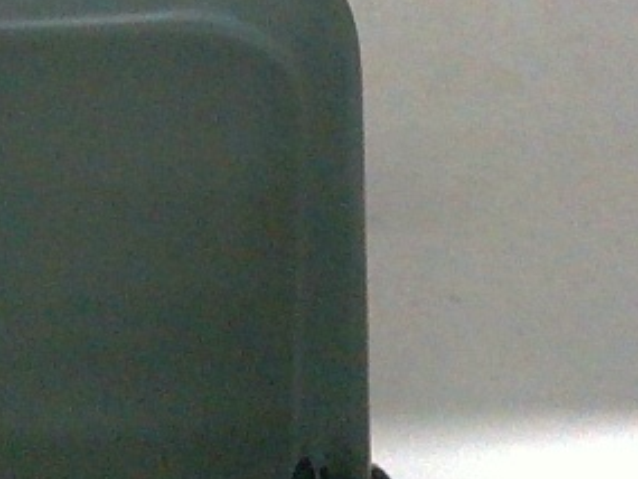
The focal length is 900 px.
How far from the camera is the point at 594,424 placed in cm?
21.0

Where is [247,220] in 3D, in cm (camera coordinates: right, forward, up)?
(-1.4, 17.0, 0.4)

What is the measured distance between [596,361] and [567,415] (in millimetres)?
17

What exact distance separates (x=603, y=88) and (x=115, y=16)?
15.9 cm

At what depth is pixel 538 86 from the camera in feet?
0.921

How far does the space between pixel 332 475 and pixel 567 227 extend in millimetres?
148

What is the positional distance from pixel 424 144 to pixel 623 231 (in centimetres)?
6.0

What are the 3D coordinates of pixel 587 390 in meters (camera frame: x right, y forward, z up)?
(0.063, 0.215, -0.036)

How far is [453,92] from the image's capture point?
0.279m

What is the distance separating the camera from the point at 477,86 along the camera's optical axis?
281mm

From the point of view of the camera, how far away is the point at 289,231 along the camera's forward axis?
178 millimetres

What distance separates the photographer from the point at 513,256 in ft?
0.786

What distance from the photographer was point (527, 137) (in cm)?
26.7

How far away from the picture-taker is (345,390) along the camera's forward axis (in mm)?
132

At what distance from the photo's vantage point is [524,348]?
8.74 inches

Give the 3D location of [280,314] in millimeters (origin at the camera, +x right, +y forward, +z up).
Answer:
(-7, 168, -14)

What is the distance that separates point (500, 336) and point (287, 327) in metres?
0.076

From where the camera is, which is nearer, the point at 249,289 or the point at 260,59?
the point at 249,289

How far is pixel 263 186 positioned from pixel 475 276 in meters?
0.079
